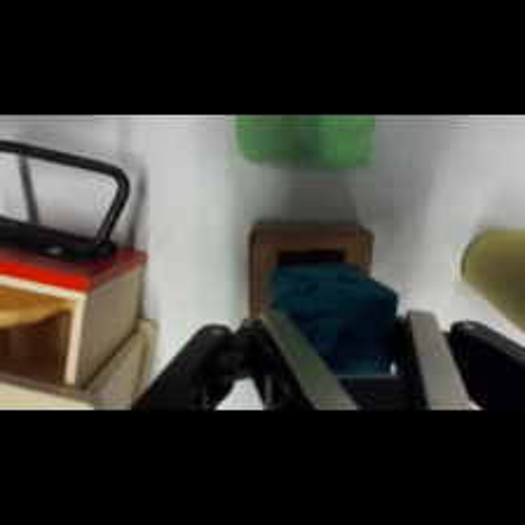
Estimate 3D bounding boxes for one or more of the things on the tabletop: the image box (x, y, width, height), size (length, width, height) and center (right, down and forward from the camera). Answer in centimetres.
- brown wooden box: [248, 223, 125, 93]; [8.8, 6.6, 3.9]; [3.5, 0.2, 22.3] cm

